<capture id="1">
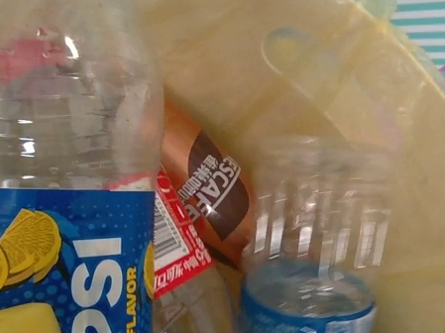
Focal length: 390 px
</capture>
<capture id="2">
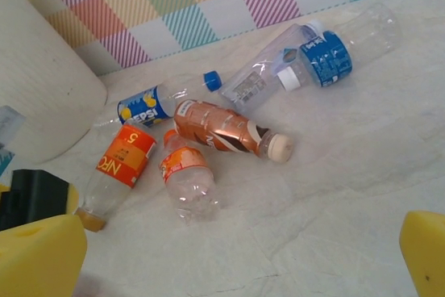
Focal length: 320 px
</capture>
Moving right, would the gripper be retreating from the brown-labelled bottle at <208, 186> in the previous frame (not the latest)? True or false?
True
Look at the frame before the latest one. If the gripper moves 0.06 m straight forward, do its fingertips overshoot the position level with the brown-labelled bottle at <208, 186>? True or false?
False
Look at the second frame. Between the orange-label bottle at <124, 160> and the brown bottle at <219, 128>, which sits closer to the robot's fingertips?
The brown bottle
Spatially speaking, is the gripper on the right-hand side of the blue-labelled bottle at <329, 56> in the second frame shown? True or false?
False
